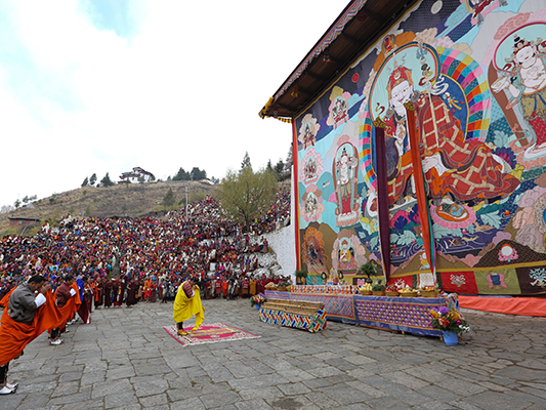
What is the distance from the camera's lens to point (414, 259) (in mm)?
9381

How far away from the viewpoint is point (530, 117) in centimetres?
689

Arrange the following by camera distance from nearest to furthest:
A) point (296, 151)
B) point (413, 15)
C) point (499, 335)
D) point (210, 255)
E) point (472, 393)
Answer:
point (472, 393), point (499, 335), point (413, 15), point (296, 151), point (210, 255)

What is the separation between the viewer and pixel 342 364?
4.37 meters

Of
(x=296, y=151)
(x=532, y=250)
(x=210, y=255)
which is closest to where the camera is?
(x=532, y=250)

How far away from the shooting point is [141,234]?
27065mm

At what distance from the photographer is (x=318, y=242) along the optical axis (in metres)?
14.1

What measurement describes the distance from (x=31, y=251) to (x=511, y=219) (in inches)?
1156

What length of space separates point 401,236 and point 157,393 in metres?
8.74

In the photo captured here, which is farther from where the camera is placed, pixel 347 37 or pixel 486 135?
pixel 347 37

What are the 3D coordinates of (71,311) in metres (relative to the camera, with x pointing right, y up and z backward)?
(-5.24, -2.75, -7.29)

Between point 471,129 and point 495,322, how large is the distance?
489 cm

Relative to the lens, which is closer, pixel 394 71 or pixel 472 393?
pixel 472 393

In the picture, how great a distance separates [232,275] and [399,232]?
35.1ft

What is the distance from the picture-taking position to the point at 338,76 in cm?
1371

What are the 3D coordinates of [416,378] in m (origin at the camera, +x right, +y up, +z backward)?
(1.82, -2.21, -3.73)

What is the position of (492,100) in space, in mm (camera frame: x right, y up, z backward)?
(5592, 2657, -7567)

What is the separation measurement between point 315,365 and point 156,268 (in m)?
17.2

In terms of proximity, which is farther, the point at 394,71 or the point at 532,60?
the point at 394,71

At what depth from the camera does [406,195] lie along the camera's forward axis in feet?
32.3

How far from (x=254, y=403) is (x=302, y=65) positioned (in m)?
14.5

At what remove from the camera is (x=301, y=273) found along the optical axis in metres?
12.9

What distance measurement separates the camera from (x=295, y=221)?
16037 mm
